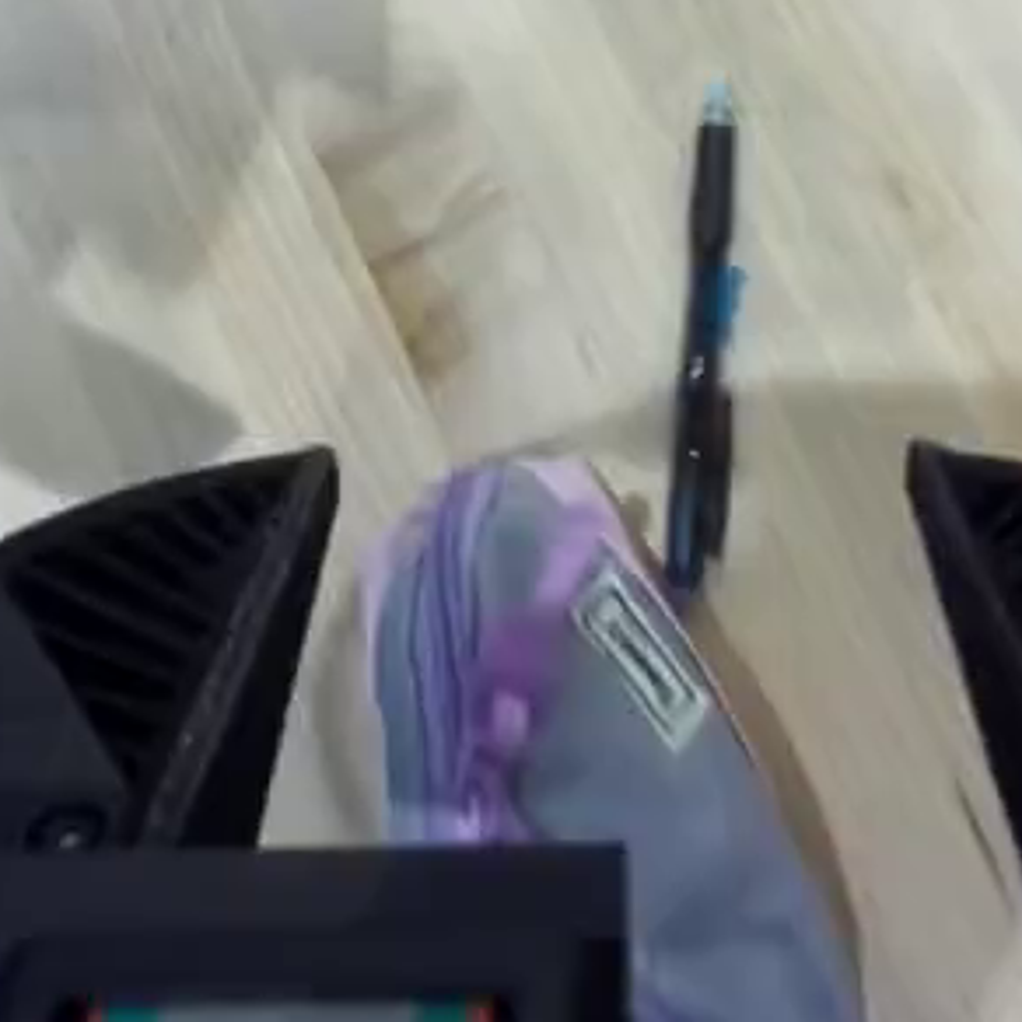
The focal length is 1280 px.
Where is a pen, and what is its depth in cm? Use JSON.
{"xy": [705, 337], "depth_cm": 35.6}
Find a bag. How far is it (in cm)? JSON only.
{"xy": [593, 761], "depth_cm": 27.9}
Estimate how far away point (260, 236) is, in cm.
37.3
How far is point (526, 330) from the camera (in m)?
0.36
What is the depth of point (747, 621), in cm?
35.6
